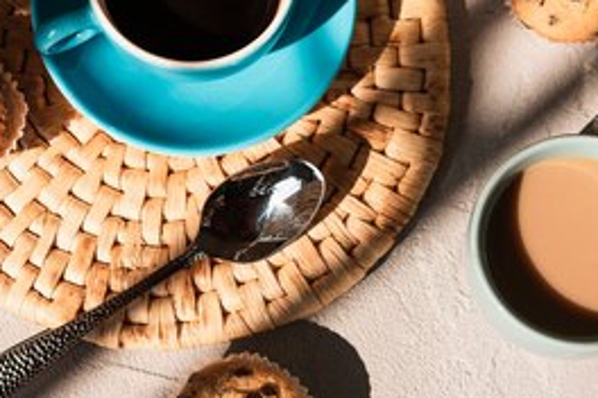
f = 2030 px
### what depth is the round wicker trivet at pixel (107, 182) at
A) 288 mm B) 912 mm C) 512 mm
B

